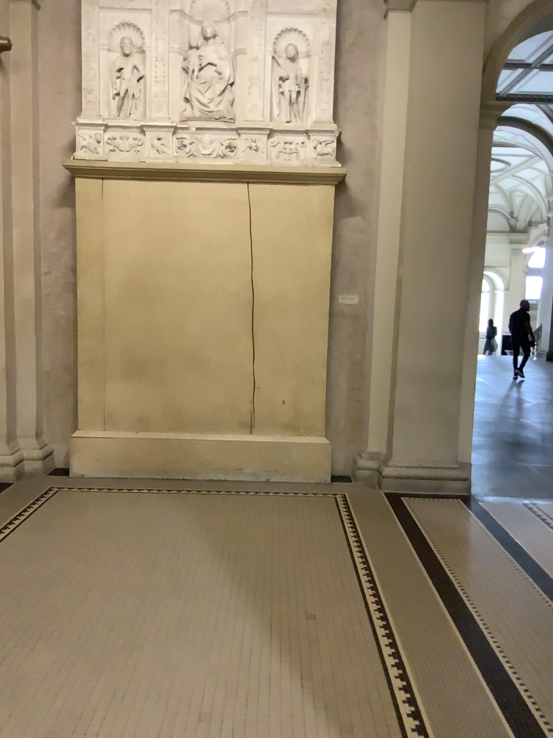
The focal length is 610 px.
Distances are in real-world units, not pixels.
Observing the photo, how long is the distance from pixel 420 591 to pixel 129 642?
155 centimetres

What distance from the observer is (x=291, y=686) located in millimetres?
2502

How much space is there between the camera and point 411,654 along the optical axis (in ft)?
8.96

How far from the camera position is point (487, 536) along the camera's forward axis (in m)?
4.12

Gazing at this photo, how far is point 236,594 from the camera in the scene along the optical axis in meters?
3.25

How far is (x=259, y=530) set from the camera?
4.12 m

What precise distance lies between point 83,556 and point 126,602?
64 centimetres

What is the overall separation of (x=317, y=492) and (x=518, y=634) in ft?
7.16

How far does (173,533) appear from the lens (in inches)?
158

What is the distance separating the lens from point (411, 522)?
435 centimetres

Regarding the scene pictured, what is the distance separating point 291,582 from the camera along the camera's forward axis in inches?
134

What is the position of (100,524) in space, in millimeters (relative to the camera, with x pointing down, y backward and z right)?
(1105, -4129, -1179)

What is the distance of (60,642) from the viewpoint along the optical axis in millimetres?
2746

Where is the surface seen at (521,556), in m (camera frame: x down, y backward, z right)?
(1.21, -3.78, 1.52)

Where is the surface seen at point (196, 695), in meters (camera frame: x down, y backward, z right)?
(1.33, -2.44, -0.32)
